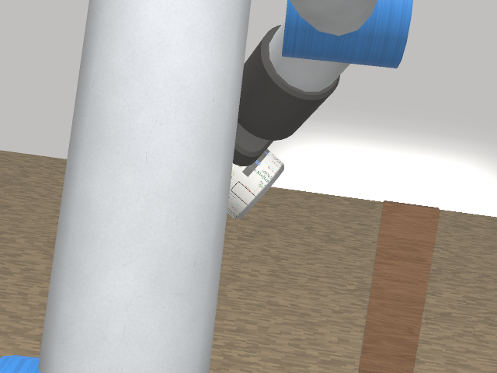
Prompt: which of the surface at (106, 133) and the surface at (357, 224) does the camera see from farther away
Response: The surface at (357, 224).

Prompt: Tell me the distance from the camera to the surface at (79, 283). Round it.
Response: 27 cm.

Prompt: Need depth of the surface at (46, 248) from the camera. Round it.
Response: 345 cm.

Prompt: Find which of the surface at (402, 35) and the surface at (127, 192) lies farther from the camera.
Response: The surface at (402, 35).

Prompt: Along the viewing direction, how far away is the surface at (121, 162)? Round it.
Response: 27 cm.

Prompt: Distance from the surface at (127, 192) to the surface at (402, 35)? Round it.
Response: 35 cm.

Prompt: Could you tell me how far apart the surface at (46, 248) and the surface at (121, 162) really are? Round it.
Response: 329 cm.

